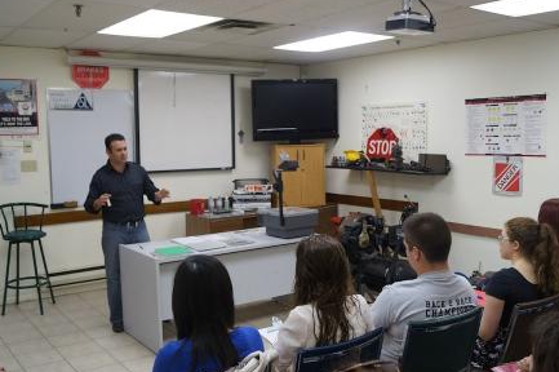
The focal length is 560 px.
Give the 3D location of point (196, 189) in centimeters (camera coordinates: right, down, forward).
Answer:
(-98, 4, 662)

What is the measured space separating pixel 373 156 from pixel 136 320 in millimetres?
3275

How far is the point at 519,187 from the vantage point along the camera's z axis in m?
5.04

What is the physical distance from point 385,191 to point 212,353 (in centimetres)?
481

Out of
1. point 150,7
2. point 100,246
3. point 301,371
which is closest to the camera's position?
point 301,371

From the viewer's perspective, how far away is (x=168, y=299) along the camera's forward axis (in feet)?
13.8

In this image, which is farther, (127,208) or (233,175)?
(233,175)

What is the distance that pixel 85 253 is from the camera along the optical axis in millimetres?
5944

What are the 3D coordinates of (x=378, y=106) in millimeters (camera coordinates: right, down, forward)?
(1141, -911, 6353)

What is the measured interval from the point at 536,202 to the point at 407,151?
5.10 ft

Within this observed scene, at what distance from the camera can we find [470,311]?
225 cm

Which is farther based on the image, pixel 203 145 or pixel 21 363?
pixel 203 145

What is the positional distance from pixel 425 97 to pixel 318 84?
144 centimetres

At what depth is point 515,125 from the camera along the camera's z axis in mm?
5032

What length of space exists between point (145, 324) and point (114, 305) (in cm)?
54

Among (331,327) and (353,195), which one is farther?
(353,195)

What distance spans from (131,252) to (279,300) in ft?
5.31

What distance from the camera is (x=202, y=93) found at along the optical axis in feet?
21.5

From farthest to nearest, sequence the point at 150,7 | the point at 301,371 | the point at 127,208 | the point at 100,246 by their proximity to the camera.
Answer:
the point at 100,246
the point at 127,208
the point at 150,7
the point at 301,371

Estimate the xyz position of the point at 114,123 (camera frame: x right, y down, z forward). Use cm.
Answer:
(-177, -67, 601)

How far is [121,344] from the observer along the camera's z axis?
4.42 metres

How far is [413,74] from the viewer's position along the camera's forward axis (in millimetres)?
5935

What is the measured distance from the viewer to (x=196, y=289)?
76.0 inches
